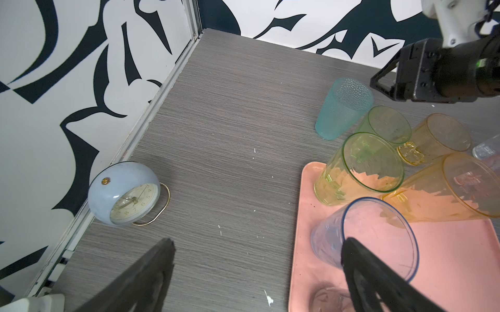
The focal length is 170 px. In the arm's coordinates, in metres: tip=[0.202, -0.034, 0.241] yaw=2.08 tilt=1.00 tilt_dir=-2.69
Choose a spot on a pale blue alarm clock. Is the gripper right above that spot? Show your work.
Pale blue alarm clock: pixel (124, 190)
Going straight down, the gripper lands at: (242, 256)
Error right in the image ≈ -0.170 m
Error up in the image ≈ 0.075 m
Image right, in the arm's axes = (cos(yaw), sin(yaw)) = (cos(2.08), sin(2.08)) = (-0.487, 0.873)
Image up, in the arm's axes = (-sin(yaw), cos(yaw)) = (-0.873, -0.487)
Move = error right × image right + error up × image up = -0.170 × (-0.487, 0.873) + 0.075 × (-0.873, -0.487) = (0.017, -0.185) m
Goal = tip + move = (0.202, -0.034) + (0.017, -0.185) = (0.219, -0.219) m
Length of the move = √(0.017² + (-0.185)²) = 0.186 m
Lined up (within 0.02 m)? 0.186 ≥ 0.02, so no
